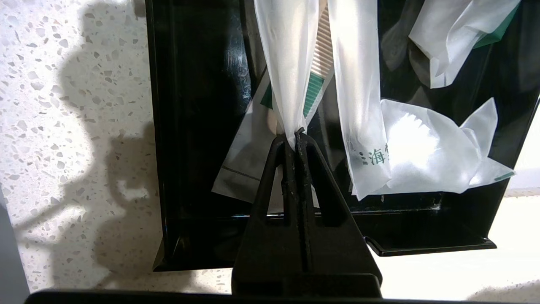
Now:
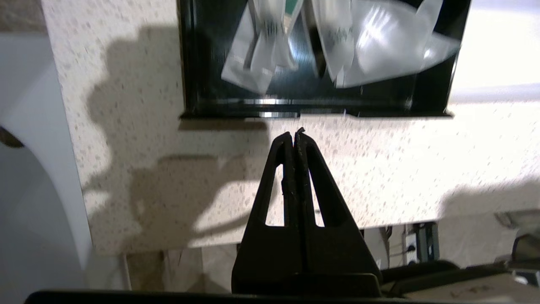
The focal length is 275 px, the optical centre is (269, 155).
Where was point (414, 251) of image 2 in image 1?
hidden
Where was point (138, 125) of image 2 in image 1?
[107, 240]
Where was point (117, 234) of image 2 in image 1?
out of view
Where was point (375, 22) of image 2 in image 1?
[409, 137]
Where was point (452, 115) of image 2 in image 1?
[495, 245]
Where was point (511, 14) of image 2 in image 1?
out of view
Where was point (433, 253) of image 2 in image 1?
hidden
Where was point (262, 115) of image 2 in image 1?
hidden
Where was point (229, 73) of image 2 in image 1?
[222, 187]
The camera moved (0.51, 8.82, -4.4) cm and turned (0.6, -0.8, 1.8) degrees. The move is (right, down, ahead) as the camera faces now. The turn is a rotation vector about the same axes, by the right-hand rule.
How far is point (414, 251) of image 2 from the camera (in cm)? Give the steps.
In image 1: hidden, so can't triangulate
Depth: about 130.4 cm
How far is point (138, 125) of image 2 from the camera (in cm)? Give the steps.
In image 1: (107, 240)
Lens distortion: small
Without the rotation = (107, 240) rotated by (-0.6, 0.8, -1.8) degrees = (114, 247)
Disparity in y = 247 - 125 = 122 px
Pixels from centre = 247 - 155 = 92 px
Depth = (focal length * move down - pixels from centre * move ahead) / disparity = (275 * 8.82 - 92 * (-4.4)) / 122 = (2425.5 - (-404.8)) / 122 = 2830.3 / 122 = 23.2 cm
